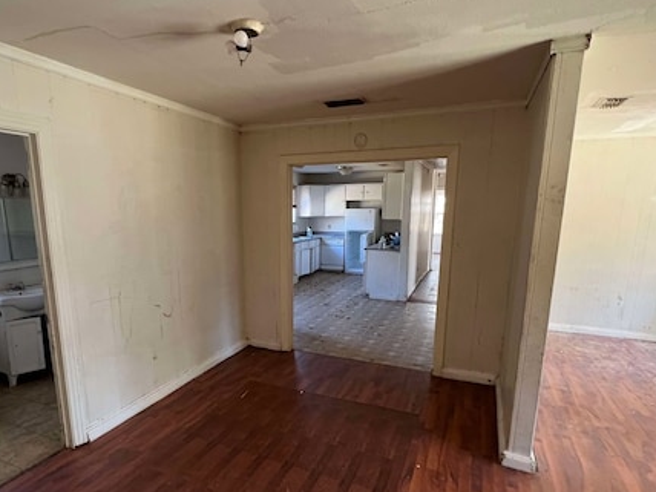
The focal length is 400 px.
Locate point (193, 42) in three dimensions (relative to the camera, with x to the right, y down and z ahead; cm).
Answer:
(-66, -97, 200)

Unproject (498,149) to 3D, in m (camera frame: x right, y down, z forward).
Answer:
(1.30, -0.72, 3.36)

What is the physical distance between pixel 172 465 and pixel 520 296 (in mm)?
2336

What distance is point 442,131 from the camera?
3483 millimetres

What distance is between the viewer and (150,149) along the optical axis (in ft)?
9.60

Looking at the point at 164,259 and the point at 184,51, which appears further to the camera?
the point at 164,259

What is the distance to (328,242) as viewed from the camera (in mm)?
9073

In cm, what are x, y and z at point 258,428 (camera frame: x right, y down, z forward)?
(-50, 128, 268)

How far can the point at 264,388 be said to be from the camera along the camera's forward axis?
3284mm

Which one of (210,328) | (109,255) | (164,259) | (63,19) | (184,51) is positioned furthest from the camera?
(210,328)

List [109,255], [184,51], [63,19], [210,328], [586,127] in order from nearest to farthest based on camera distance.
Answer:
[63,19] → [184,51] → [109,255] → [210,328] → [586,127]

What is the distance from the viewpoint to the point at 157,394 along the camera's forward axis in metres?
2.96

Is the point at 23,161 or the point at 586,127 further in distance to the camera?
the point at 586,127

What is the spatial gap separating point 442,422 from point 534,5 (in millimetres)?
2464

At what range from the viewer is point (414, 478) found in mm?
2231

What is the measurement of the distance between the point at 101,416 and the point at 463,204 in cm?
316

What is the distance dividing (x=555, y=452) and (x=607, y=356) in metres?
2.26

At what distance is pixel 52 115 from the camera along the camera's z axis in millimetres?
2209

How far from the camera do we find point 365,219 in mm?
8775

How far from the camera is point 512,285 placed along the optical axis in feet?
10.1

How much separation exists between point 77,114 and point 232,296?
216 centimetres

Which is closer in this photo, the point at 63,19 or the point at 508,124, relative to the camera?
the point at 63,19

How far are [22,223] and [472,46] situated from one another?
389cm
